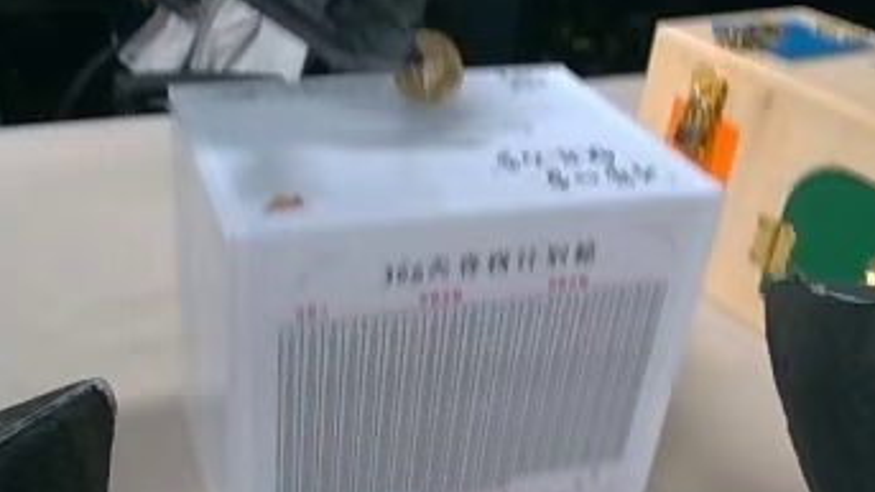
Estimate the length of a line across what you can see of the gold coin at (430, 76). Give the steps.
Real span ≈ 2.4 cm
Edge pixels: (418, 100), (450, 39)
Span in the image = sqrt((450 - 418)^2 + (100 - 39)^2) = 69 px
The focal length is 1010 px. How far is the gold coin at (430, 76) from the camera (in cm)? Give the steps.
Depth = focal length * real span / span in the image = 1010 * 2.4 / 69 = 35.1 cm
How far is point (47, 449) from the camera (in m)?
0.09
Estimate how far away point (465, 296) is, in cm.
30.7
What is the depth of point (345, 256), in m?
0.29
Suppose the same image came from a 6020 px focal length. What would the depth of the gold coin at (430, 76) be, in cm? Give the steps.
Depth = focal length * real span / span in the image = 6020 * 2.4 / 69 = 209.4 cm
